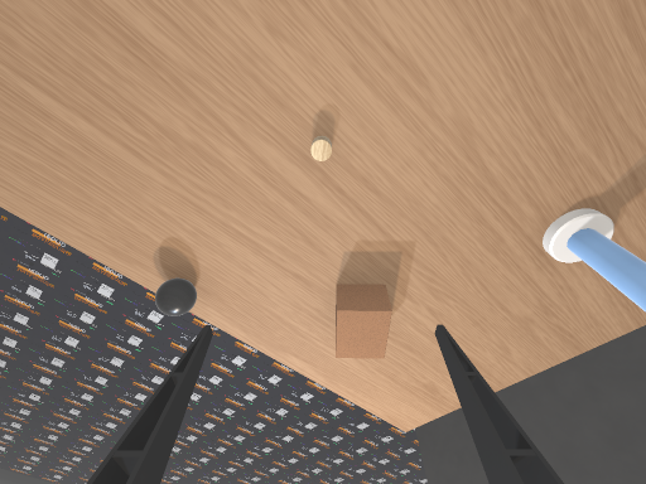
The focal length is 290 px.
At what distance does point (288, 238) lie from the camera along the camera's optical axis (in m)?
0.481

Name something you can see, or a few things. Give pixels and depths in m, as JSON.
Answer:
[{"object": "cylinder", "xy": [321, 148], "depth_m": 0.378}, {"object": "ball", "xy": [176, 296], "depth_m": 0.482}, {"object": "box", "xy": [362, 320], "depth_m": 0.483}]

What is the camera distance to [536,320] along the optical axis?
0.567m

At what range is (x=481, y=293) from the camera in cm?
53.3

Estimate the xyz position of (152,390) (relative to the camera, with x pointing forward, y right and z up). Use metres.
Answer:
(2.088, -1.242, -1.077)

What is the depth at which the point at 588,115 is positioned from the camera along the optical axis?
372 mm

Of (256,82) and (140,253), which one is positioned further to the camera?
(140,253)

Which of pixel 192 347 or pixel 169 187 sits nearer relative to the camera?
pixel 192 347

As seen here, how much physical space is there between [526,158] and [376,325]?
33.6 cm

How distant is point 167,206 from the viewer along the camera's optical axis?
455 millimetres

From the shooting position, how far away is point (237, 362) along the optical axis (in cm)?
189.2

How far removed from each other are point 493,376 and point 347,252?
0.488 metres

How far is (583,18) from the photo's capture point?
32.0cm

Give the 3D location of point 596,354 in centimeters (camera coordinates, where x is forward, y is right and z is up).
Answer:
(65.1, 61.9, -25.6)

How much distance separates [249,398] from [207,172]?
7.030 feet

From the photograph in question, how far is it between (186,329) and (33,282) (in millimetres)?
831

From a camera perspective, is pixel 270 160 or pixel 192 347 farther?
pixel 270 160

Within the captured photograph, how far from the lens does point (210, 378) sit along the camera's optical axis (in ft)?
6.550
